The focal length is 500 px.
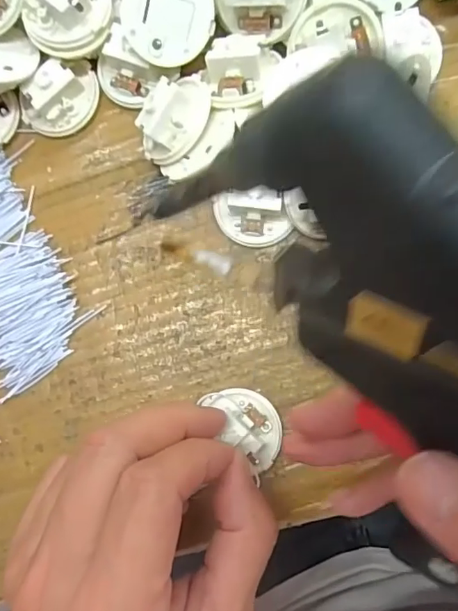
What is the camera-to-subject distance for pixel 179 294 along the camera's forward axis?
235 millimetres

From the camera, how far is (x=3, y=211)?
0.247 m

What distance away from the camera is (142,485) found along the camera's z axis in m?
0.151

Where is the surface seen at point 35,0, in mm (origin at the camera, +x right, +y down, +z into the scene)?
(-81, -127, 226)

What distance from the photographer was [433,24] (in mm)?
226

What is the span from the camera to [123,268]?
0.789 ft

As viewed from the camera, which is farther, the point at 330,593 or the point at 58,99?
the point at 330,593

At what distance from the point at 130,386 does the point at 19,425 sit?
0.058m

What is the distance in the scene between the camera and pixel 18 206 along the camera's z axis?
0.812 feet

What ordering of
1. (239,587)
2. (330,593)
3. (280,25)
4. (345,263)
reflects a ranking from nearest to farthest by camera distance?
(345,263), (239,587), (280,25), (330,593)

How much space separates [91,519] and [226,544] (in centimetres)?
5.2

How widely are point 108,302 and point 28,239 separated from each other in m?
0.049

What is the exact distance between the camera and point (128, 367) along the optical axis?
23.5cm

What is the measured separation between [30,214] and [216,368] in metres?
0.115

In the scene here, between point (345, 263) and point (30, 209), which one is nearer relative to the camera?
point (345, 263)

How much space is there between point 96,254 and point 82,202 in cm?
2.6

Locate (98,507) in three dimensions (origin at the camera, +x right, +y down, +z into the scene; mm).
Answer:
(-41, 64, 154)

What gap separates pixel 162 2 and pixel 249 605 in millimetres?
239

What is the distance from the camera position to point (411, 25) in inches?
8.67

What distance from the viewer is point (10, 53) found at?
0.774ft

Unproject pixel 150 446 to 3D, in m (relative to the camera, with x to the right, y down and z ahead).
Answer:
(-0.027, 0.050, 0.173)

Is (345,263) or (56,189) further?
(56,189)

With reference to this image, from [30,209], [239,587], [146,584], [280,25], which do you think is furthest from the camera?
[30,209]
